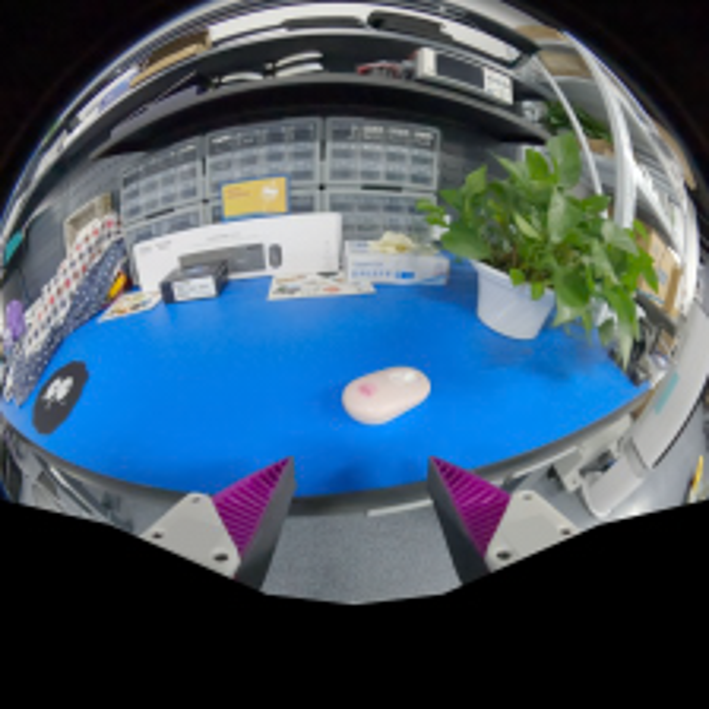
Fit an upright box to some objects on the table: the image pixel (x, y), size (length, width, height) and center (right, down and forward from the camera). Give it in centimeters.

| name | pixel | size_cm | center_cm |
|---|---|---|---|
| white computer mouse | [378, 397] | [9.5, 4.7, 3.3] | [3.6, 4.5, 28.2] |

